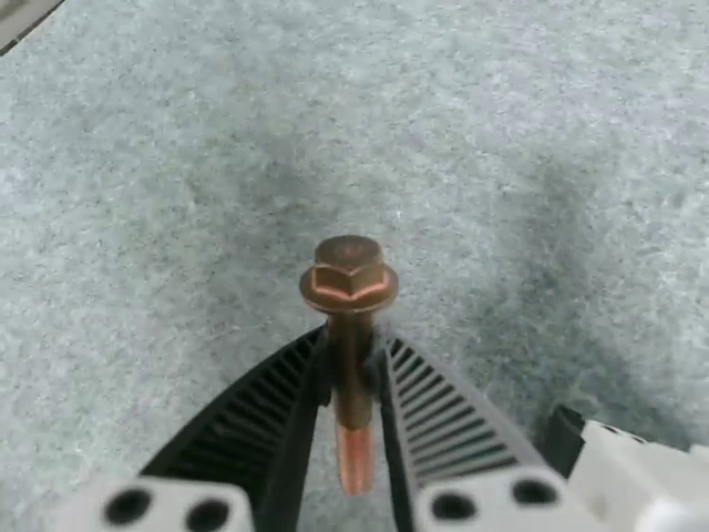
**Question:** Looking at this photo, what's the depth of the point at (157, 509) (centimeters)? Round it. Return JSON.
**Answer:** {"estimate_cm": 7}

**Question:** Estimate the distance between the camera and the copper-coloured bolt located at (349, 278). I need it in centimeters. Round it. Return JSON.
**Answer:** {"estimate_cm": 12}

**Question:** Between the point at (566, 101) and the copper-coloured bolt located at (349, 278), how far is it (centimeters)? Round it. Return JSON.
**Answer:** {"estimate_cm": 24}

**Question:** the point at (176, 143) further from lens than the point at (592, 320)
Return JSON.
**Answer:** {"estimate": true}

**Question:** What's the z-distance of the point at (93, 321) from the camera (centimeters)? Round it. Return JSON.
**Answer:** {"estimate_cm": 27}

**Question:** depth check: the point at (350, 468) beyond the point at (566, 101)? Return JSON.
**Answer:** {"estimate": false}

